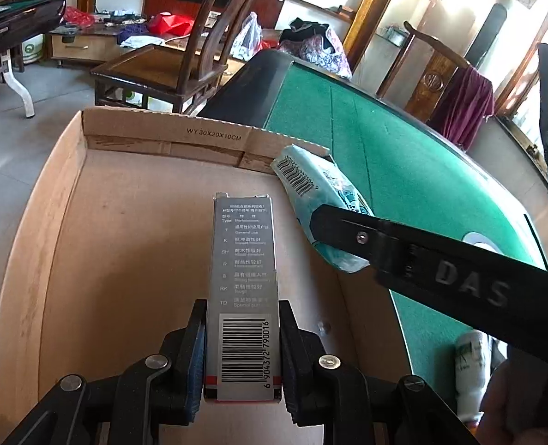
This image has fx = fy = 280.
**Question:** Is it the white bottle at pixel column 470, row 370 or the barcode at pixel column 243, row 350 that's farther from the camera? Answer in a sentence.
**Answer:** Between the white bottle at pixel column 470, row 370 and the barcode at pixel column 243, row 350, the greater distance from the camera belongs to the white bottle.

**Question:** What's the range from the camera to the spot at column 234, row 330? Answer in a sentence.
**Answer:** From the viewpoint of this photo, the spot at column 234, row 330 is 3.8 in away.

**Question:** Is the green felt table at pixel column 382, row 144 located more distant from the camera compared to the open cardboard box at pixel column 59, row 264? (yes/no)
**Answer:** Yes

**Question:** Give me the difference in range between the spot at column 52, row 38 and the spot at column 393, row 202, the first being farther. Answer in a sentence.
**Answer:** Compared with the spot at column 393, row 202, the spot at column 52, row 38 is farther from the lens by 43.7 in.

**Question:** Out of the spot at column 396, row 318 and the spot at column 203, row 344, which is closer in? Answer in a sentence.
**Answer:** From the camera's viewpoint, the closer of the spot at column 396, row 318 and the spot at column 203, row 344 is the spot at column 203, row 344.

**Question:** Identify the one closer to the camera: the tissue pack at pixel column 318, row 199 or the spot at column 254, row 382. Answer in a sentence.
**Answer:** Checking the tissue pack at pixel column 318, row 199 against the spot at column 254, row 382, the one with less depth is the spot at column 254, row 382.

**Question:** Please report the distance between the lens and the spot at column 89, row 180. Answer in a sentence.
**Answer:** Measured from the camera, the spot at column 89, row 180 is 6.5 in away.

